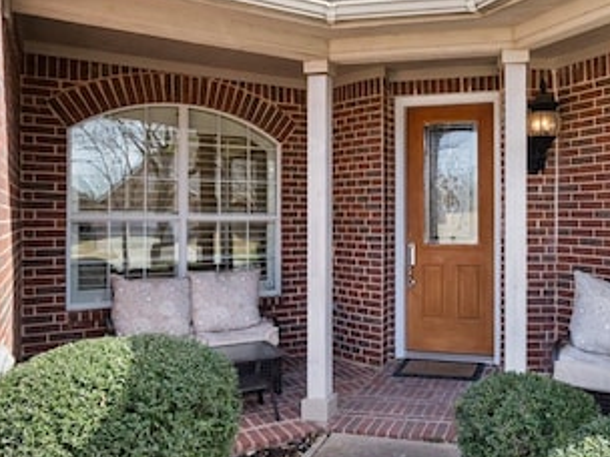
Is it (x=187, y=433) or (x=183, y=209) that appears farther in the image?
(x=183, y=209)

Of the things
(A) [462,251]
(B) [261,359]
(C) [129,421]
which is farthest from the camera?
(A) [462,251]

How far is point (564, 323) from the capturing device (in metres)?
4.72

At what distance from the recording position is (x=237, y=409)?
2817 millimetres

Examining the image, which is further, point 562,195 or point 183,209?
point 183,209

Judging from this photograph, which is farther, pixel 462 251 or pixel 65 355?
pixel 462 251

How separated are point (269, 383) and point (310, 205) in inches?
54.5

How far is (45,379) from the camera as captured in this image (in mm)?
2549

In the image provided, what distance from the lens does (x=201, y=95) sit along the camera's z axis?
5559mm

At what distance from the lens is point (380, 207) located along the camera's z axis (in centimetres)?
548

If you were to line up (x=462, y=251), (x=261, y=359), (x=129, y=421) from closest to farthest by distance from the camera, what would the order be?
(x=129, y=421) < (x=261, y=359) < (x=462, y=251)

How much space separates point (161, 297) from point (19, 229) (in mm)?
1122

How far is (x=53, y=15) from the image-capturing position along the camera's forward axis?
3762 mm

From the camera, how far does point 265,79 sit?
5680 millimetres

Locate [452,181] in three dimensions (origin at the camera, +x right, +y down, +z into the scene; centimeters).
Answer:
(138, -44, 539)

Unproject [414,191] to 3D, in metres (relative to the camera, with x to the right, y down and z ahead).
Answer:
(1.05, -0.35, 5.54)

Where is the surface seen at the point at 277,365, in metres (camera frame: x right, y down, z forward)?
(-0.17, 1.02, 4.57)

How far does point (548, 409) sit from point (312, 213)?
217 cm

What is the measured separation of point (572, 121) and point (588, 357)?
2.02 metres

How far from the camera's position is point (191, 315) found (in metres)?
5.14

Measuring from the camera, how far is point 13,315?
4.11 metres

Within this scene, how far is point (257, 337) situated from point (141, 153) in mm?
1890

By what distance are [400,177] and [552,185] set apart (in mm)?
1422
